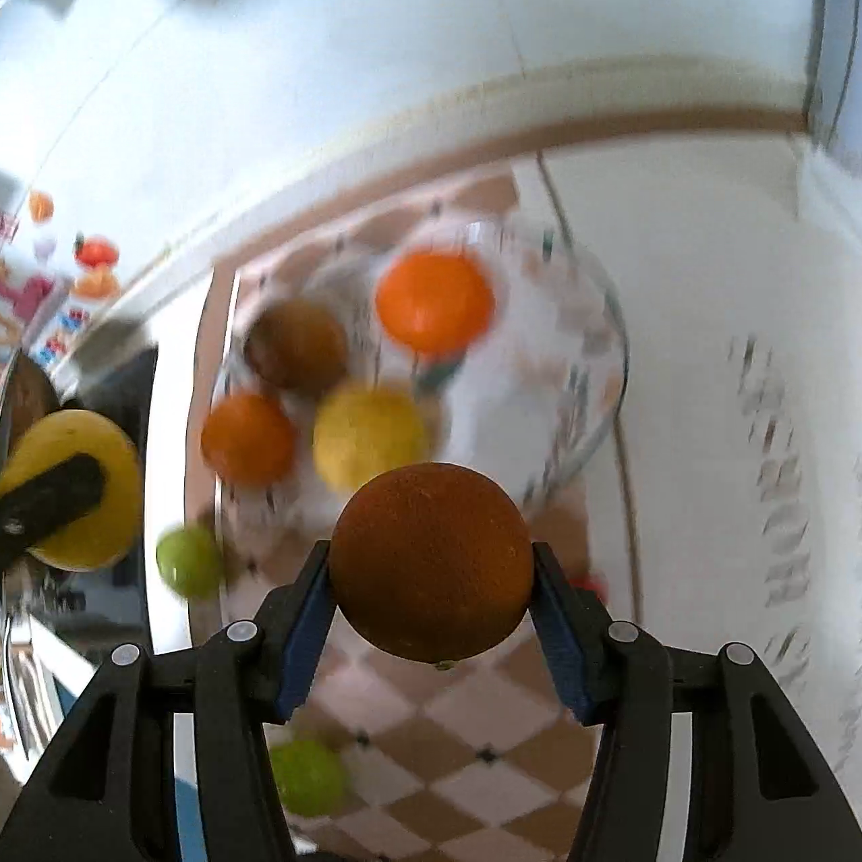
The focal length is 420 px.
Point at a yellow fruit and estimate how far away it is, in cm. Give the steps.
Location: (367, 431)
Opposite edges: (313, 454), (416, 408)
Size in the image = √((416 - 313)² + (454 - 408)²) = 113 px
Physical size ≈ 5.4 cm
Distance = focal length × physical size / size in the image = 420 × 5.4 / 113 = 20.1 cm
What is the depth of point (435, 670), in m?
0.209
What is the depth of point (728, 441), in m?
0.171
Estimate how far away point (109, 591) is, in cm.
35.3
